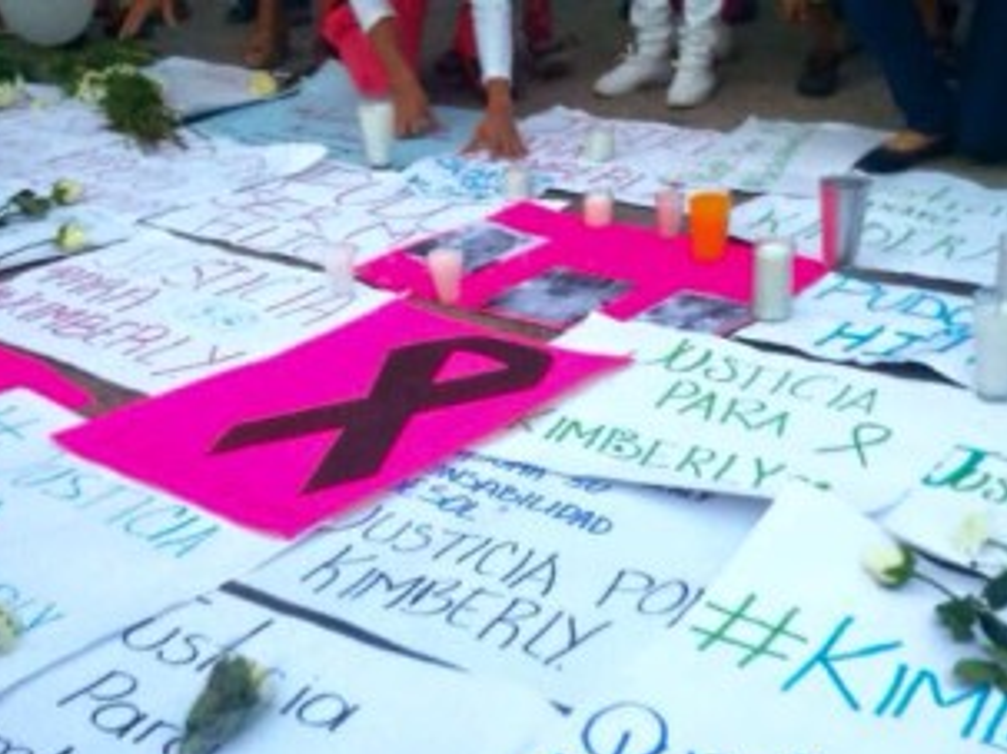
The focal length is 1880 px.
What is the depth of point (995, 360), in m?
2.13
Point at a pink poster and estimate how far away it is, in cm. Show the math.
Position in the image: (330, 416)
Opposite edges: (84, 456), (616, 357)
Span in pixels = sqrt((616 - 84)^2 + (456 - 357)^2) = 541 px
True span: about 63.6 cm
Depth = focal length * true span / span in pixels = 1880 * 63.6 / 541 = 221.0 cm
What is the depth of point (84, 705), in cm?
173.5
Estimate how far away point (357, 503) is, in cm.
202.4
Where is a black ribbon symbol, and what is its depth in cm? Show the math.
Position in the image: (393, 403)
Opposite edges: (214, 450), (540, 350)
Span in pixels = sqrt((540 - 214)^2 + (450 - 350)^2) = 341 px
True span: about 40.4 cm
Depth = focal length * true span / span in pixels = 1880 * 40.4 / 341 = 222.7 cm
